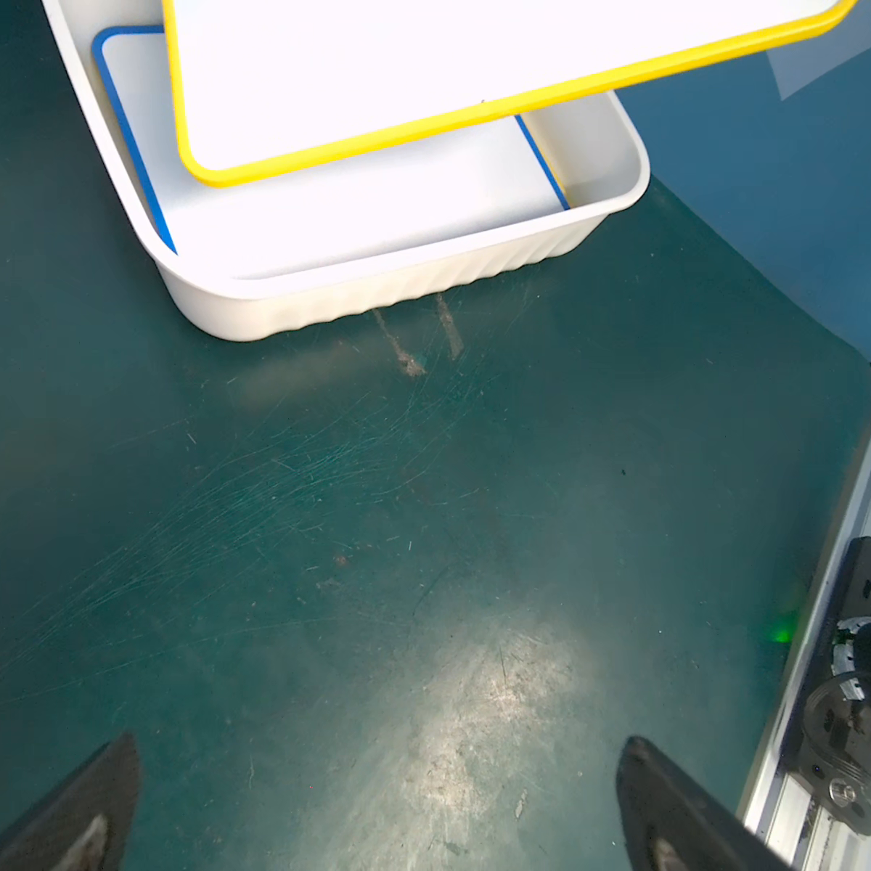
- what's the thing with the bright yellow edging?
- It's a flat white board with rounded corners, like a small whiteboard.
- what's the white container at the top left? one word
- Bin
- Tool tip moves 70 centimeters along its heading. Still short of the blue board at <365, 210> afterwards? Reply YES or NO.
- NO
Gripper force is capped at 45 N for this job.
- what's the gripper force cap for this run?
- The gripper force is capped at 45 N.
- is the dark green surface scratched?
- Yes, it's scratched.
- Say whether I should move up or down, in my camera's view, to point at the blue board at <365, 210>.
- Up in the wrist-cam view.
